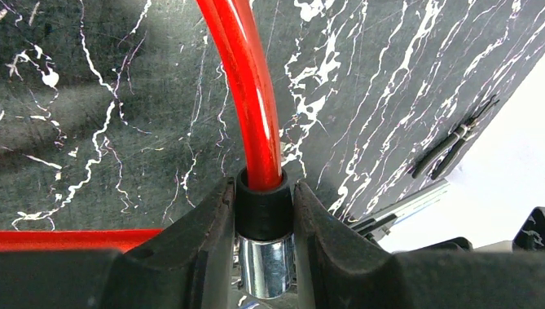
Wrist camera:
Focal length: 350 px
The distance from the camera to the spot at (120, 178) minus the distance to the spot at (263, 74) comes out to 3.6 inches.
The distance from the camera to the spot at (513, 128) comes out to 24.3 inches.
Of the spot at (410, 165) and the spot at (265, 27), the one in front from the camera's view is the spot at (265, 27).
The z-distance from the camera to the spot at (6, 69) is 5.0 inches.
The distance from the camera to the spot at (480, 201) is 27.6 inches.
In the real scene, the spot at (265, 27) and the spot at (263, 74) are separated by 3.6 inches, point to point.
